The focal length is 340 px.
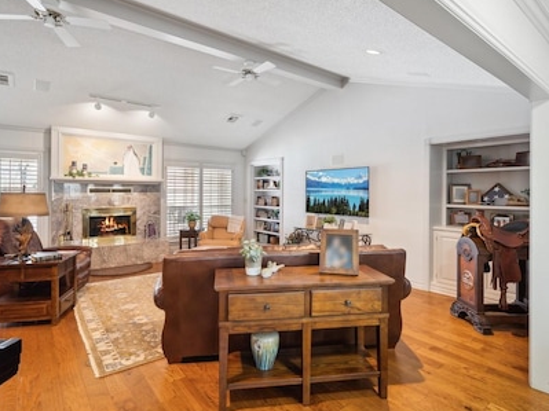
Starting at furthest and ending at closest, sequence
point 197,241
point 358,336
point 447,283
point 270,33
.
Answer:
point 197,241, point 447,283, point 270,33, point 358,336

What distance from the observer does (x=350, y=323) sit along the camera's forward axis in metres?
2.19

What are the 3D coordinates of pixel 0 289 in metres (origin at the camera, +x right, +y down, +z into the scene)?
(-2.82, 0.86, 3.52)

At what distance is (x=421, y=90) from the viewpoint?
4630mm

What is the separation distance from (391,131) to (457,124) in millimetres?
934

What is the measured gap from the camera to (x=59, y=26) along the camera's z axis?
304 centimetres

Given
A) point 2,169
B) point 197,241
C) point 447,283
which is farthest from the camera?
point 197,241

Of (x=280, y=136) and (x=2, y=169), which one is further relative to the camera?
(x=280, y=136)

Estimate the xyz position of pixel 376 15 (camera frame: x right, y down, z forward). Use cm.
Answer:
(72, -135, 237)

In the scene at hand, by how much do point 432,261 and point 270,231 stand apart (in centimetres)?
379

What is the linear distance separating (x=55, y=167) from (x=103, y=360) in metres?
4.15

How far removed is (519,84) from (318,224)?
4122 millimetres

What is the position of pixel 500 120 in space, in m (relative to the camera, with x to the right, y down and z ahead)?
(2.64, -1.00, 3.95)

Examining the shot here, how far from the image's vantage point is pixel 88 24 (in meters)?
3.01

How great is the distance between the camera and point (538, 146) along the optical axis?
230 cm

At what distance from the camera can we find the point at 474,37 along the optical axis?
144 cm

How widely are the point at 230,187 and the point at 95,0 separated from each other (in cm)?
540

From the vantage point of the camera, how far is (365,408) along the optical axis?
2.18 meters

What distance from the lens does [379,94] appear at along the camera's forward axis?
5180 millimetres

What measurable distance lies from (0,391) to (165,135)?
517 cm

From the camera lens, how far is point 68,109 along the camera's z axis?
5.25m

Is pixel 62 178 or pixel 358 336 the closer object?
pixel 358 336

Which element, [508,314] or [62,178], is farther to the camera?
[62,178]
